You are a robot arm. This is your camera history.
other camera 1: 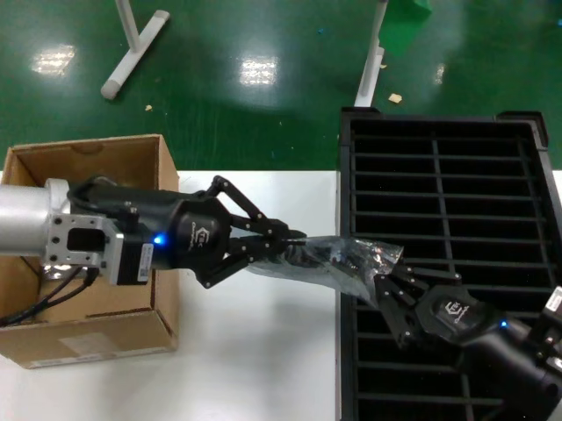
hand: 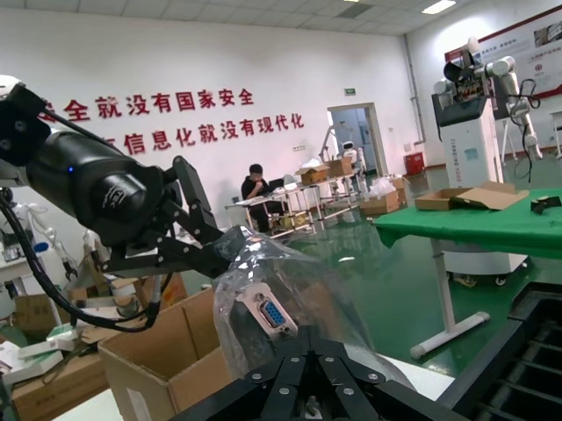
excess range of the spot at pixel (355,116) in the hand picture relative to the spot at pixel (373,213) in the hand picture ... 1.9 meters
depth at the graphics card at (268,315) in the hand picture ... 0.2 meters
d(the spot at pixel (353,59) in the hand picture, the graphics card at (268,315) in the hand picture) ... 7.3 meters
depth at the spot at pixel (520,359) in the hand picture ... 0.4 meters
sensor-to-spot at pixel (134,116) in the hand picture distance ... 4.7 meters
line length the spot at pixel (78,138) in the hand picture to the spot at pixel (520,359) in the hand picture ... 0.5 meters
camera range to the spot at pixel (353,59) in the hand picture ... 6.7 meters
